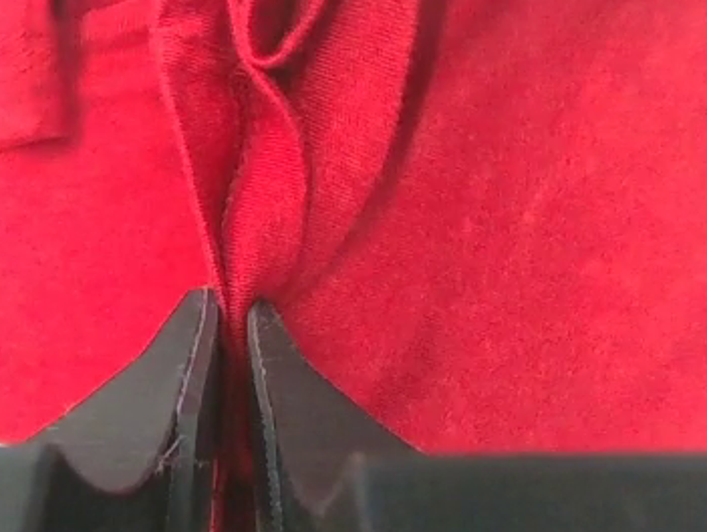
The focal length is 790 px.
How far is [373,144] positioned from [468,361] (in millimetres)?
53

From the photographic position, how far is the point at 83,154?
191mm

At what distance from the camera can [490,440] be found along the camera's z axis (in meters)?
0.178

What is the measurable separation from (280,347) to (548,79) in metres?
0.094

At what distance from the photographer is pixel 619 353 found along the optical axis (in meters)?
0.177

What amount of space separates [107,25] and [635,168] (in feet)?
0.406

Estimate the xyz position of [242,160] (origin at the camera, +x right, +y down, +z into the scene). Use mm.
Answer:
(-21, -20, 149)

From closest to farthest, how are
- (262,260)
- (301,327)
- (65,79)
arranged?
1. (262,260)
2. (301,327)
3. (65,79)

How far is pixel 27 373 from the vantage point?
8.00 inches

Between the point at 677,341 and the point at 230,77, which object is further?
the point at 677,341

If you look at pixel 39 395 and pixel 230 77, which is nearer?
pixel 230 77

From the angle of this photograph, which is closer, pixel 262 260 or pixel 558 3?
pixel 262 260

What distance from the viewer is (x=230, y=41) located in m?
0.151

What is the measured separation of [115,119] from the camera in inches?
7.43

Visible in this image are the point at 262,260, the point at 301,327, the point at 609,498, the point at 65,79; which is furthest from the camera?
the point at 65,79

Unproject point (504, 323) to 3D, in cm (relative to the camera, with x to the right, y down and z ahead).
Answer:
(3.1, 1.2, 17.5)

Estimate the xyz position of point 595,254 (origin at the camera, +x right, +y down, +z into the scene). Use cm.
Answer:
(5.0, -0.3, 17.6)

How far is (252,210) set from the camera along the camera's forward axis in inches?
5.62

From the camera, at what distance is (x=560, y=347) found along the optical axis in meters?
0.176

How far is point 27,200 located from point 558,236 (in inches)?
5.09

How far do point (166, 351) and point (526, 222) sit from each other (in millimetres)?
93

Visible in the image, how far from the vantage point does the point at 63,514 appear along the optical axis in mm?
40

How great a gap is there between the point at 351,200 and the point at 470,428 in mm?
58
